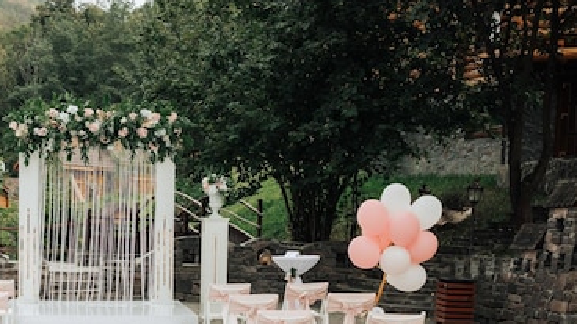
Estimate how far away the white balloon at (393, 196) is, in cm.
898.4
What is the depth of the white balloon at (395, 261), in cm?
877.3
